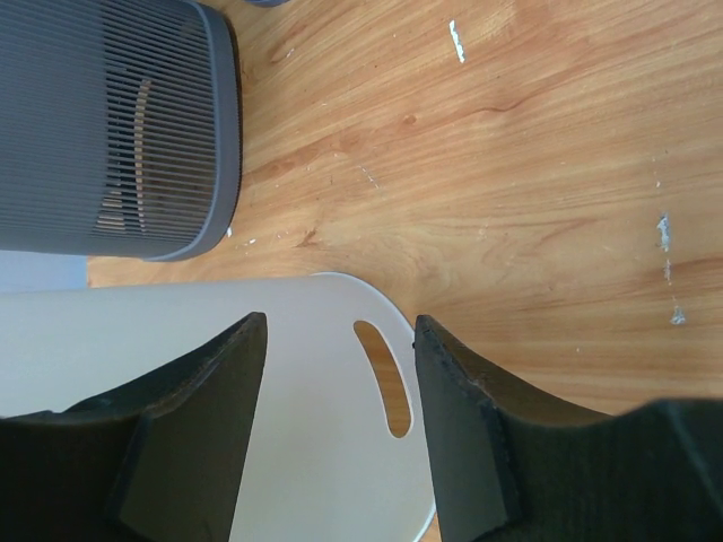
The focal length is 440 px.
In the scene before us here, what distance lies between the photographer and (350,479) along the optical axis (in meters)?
0.186

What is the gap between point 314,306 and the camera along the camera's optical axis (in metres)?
0.227

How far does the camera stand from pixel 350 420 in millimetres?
196

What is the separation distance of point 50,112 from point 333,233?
20.9 cm

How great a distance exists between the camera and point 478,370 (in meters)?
0.095

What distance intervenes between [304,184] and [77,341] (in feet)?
0.642

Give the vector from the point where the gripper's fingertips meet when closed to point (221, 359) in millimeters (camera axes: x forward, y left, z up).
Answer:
(-47, 25, -2)

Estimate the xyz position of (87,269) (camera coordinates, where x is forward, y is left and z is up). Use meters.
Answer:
(0.733, 0.455, -0.002)

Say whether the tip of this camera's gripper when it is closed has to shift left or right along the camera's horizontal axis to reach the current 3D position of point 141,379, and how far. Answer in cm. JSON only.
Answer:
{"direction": "left", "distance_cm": 3.8}

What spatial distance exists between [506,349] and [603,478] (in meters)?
0.174

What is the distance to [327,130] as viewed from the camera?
0.306 metres

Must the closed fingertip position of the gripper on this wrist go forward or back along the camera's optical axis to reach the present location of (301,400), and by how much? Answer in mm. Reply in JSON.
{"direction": "forward", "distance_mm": 37}

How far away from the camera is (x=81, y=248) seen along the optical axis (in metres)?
0.372

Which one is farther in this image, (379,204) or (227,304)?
(379,204)

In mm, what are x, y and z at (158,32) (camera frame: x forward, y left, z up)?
(351, 161, 191)

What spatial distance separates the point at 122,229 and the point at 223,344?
0.296 m

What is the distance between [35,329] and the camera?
15.8 centimetres

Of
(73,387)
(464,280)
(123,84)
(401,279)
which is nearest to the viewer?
(73,387)

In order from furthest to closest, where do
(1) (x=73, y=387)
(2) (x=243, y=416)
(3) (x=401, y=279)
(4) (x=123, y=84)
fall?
(4) (x=123, y=84) > (3) (x=401, y=279) > (1) (x=73, y=387) > (2) (x=243, y=416)

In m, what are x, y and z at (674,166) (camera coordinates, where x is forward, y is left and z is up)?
(0.164, -0.120, 0.038)

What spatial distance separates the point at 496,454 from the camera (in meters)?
0.064

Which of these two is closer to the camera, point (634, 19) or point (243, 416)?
point (243, 416)

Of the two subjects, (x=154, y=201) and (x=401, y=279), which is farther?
(x=154, y=201)

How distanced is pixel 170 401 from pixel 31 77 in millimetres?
318

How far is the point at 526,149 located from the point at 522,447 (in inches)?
7.07

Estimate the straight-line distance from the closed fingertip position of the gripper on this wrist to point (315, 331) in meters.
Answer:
0.067

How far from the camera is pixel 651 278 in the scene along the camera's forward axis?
16.9 cm
